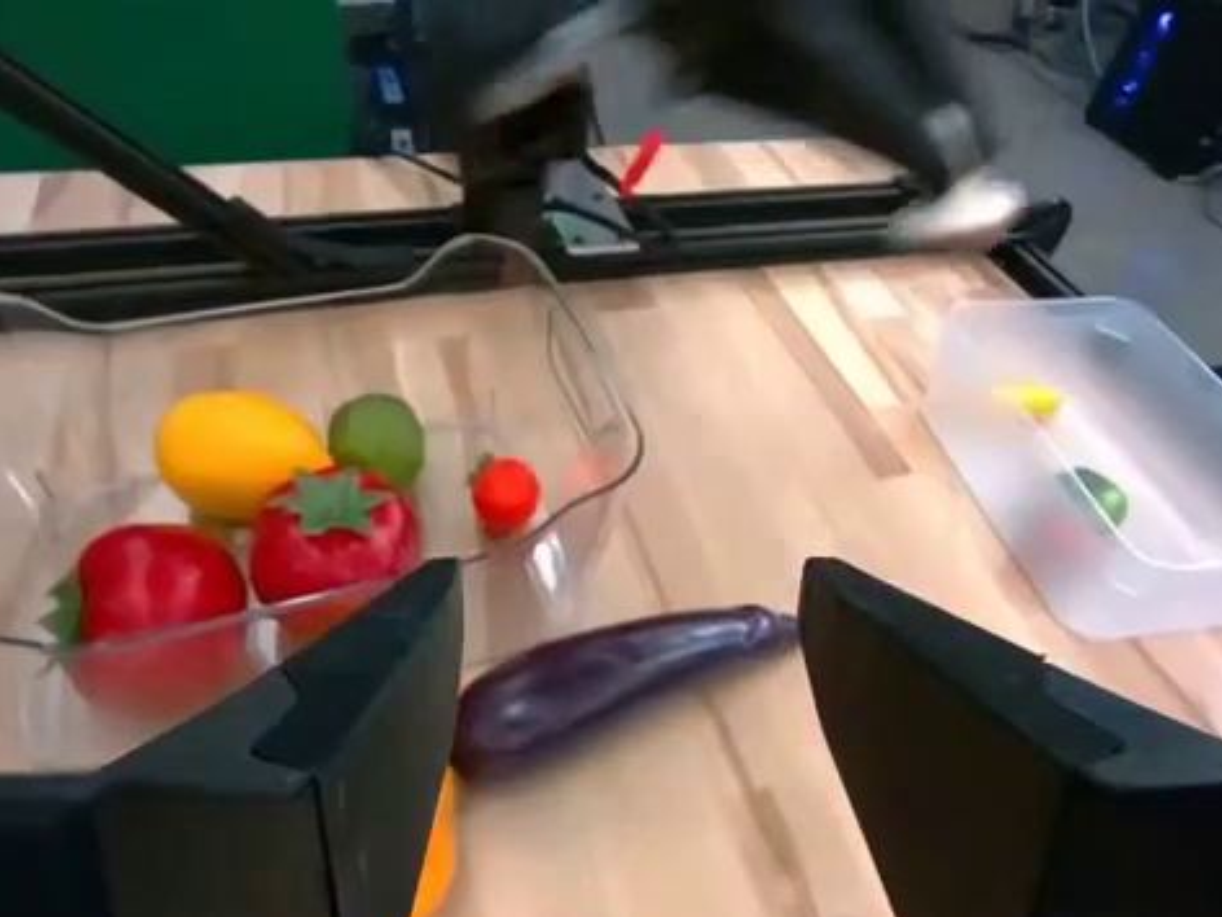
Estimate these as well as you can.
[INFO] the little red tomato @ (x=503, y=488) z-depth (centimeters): 38.8
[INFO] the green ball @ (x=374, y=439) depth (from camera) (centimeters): 38.4
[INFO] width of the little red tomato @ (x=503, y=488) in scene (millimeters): 32
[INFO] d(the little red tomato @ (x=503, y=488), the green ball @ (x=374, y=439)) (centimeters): 6.3
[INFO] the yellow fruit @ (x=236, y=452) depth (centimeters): 36.0
